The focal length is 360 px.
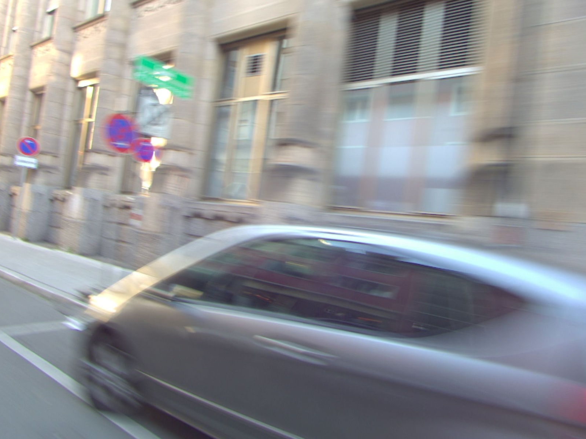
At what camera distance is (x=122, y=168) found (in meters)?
10.4

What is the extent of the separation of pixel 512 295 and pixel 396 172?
478 centimetres

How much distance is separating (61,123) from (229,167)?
776cm

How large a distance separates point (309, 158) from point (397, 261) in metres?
4.70

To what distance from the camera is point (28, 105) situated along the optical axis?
14.1 metres

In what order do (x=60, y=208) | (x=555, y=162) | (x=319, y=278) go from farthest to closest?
(x=60, y=208), (x=555, y=162), (x=319, y=278)

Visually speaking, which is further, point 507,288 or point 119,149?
point 119,149

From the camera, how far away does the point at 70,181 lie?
12.4 metres

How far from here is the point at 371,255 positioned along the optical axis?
1943mm

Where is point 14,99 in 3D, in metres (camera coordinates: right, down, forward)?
(-10.75, -4.44, 13.86)

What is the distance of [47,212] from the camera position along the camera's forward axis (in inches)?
465

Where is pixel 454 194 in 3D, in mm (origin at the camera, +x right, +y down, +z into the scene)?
(2470, -371, 5592)

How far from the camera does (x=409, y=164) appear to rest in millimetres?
6038

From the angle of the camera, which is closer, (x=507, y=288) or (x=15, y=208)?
(x=507, y=288)

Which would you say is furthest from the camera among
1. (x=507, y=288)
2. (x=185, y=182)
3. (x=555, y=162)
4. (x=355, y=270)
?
(x=185, y=182)

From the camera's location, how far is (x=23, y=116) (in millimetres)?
14026

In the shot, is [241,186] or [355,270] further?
[241,186]

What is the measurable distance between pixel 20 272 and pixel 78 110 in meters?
7.42

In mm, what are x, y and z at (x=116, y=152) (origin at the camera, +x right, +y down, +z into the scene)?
(-2612, -956, 5320)

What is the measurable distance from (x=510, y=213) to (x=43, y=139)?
13.5 metres

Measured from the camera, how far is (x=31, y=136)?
14.2m

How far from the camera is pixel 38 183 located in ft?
38.4

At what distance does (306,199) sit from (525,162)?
3.14 meters
